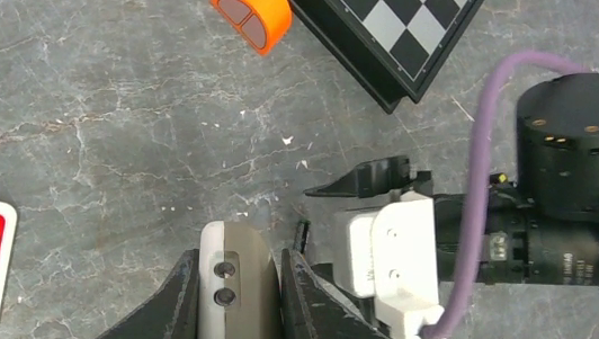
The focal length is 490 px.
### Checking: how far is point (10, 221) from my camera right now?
about 29.0 centimetres

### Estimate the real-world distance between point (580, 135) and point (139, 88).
about 28.4 centimetres

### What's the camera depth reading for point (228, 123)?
about 39.6 centimetres

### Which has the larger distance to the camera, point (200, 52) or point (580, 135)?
point (200, 52)

